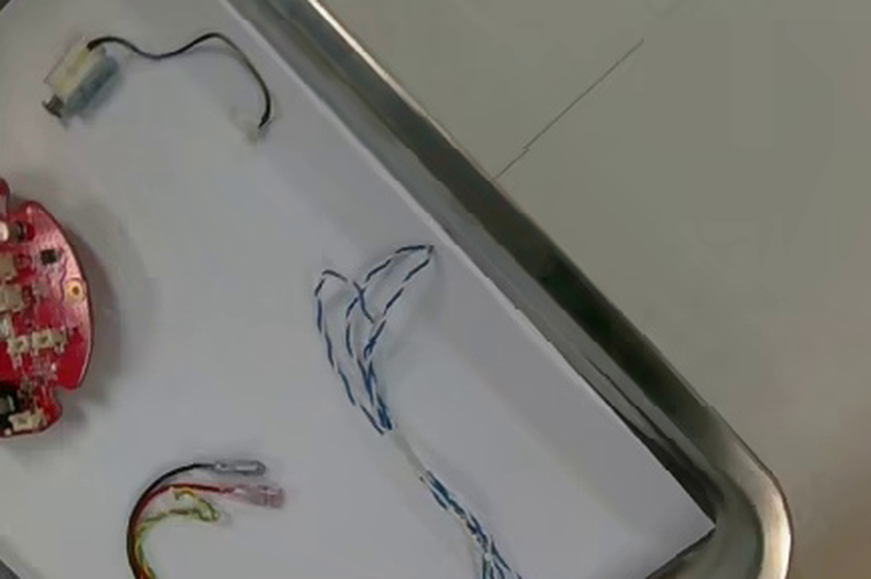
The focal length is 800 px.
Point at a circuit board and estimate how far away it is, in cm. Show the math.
Pixel: (45, 306)
Edges: (46, 212), (46, 429)
Size in the image = 429 - 212 = 217 px
Real size ≈ 7.5 cm
Distance from the camera = focal length × real size / size in the image = 800 × 7.5 / 217 = 27.6 cm
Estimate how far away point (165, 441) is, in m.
0.289
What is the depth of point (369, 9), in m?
0.261
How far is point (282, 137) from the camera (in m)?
0.268
